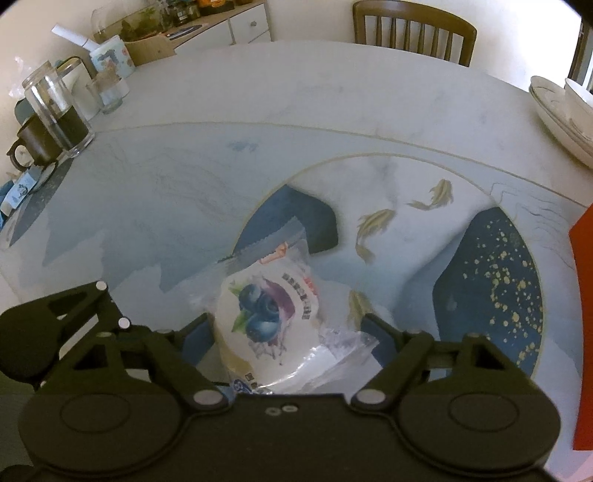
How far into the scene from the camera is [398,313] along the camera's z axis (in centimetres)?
16.2

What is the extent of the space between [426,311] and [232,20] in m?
0.98

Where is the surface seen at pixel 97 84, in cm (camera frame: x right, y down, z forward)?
(-38.2, -33.3, 37.0)

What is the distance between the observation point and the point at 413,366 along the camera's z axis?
0.223 ft

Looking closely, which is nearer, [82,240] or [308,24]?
[82,240]

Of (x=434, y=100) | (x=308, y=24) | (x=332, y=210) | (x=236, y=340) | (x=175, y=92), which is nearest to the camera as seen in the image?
(x=236, y=340)

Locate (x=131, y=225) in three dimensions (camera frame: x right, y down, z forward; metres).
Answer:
(-0.151, -0.026, 0.231)

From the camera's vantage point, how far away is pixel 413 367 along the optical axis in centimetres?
6.7

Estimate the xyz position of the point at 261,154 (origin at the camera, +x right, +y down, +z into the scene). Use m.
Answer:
(-0.028, -0.094, 0.252)

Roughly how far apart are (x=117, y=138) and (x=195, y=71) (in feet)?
0.65

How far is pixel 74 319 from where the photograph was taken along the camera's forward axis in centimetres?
11.2

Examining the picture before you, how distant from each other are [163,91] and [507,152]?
0.52m

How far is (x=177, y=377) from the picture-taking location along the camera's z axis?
2.46 inches

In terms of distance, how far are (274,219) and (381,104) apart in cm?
20.0

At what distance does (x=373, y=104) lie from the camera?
278 mm

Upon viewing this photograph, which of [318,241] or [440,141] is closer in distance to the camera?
[318,241]

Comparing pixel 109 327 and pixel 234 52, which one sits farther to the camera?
pixel 234 52

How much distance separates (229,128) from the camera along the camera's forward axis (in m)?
0.28

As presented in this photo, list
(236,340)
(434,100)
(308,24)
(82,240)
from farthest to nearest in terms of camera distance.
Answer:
(308,24) → (434,100) → (82,240) → (236,340)

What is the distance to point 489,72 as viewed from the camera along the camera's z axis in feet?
2.27

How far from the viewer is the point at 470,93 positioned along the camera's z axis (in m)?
0.28

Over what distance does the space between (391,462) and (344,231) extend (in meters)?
0.17

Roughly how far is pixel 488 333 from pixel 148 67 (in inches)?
31.13
